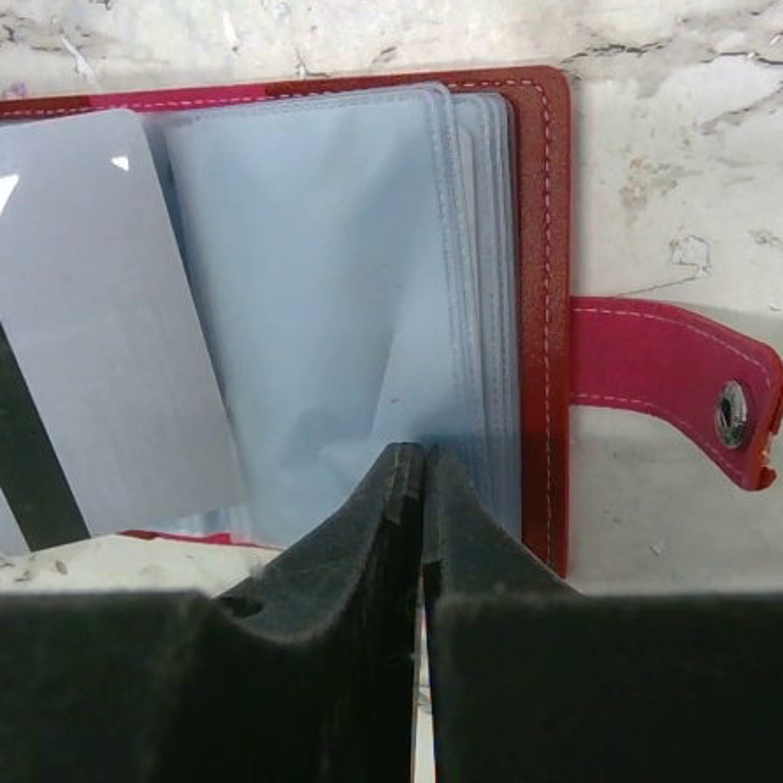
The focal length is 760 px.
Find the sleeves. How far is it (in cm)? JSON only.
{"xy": [337, 276], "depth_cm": 14.1}
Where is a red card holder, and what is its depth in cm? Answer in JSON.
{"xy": [548, 204], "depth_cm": 13.5}
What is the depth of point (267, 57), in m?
0.148
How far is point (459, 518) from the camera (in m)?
0.102
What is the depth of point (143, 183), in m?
0.139
